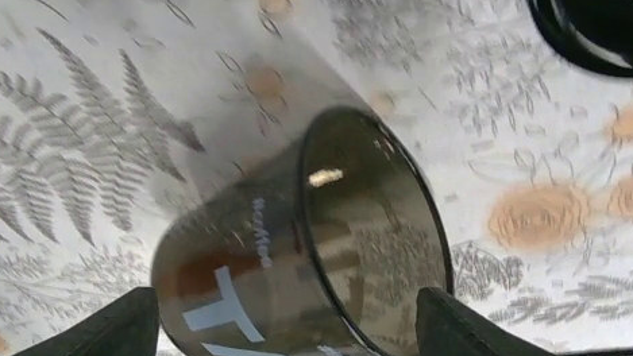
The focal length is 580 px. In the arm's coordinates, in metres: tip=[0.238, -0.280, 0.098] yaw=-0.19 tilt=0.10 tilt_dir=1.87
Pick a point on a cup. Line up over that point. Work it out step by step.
Cup: at (293, 267)
Spot straight below the gripper: (293, 242)
Error right in the image ~ 0.000 m
Error up in the image ~ -0.007 m
Image right, in the arm's axes = (cos(yaw), sin(yaw)) = (cos(-0.19), sin(-0.19)) = (0.982, -0.189)
Image up, in the arm's axes = (-sin(yaw), cos(yaw)) = (0.189, 0.982)
Move = error right * image right + error up * image up = 0.000 * (0.982, -0.189) + (-0.007) * (0.189, 0.982) = (-0.001, -0.007) m
New position = tip + move = (0.238, -0.280) + (-0.001, -0.007) = (0.237, -0.287) m
Length of the move = sqrt((-0.001)**2 + (-0.007)**2) = 0.007 m
Lined up already (within 0.02 m)? 0.007 < 0.02, so yes
